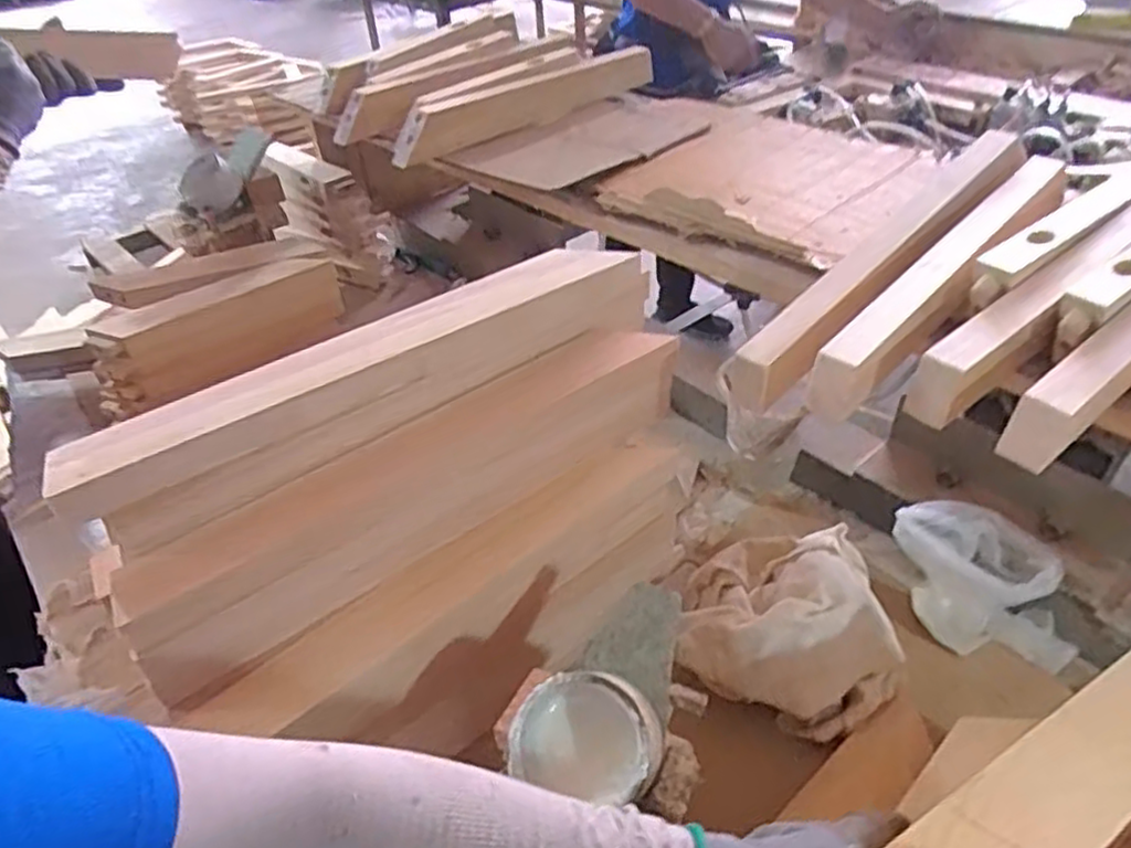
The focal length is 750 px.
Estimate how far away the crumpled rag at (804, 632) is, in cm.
65.7
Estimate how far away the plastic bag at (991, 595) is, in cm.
69.1
